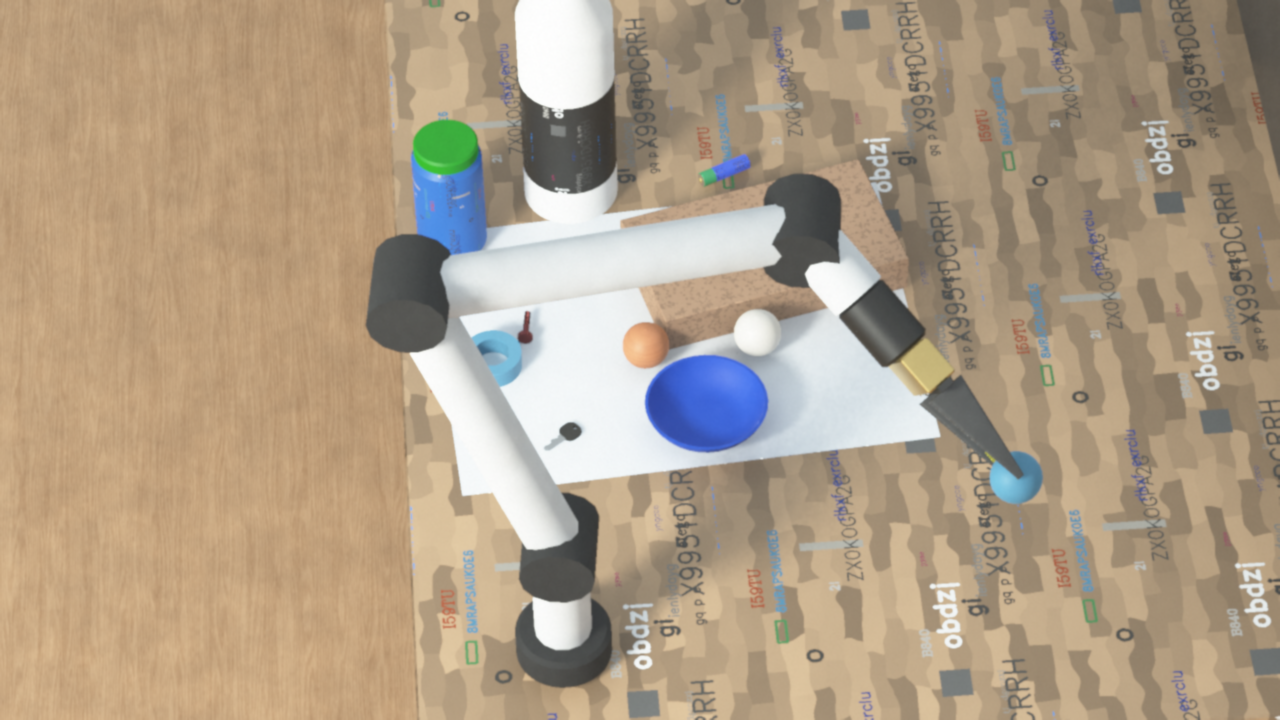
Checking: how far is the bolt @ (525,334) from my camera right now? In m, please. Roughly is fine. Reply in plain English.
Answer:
Roughly 3.7 m from the viewpoint.
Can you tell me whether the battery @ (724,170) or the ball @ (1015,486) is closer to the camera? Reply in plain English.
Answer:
I'd say the ball.
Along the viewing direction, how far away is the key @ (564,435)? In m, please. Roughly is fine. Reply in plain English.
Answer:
It's 3.7 m away.
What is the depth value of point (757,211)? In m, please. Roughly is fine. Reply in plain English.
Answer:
Its depth is about 3.3 m.
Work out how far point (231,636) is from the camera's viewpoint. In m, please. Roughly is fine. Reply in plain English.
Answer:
About 4.6 m from the camera.
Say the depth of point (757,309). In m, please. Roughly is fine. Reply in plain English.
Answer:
About 3.7 m.
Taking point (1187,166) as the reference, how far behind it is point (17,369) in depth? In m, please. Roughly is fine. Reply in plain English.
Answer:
Estimated 1.0 m.
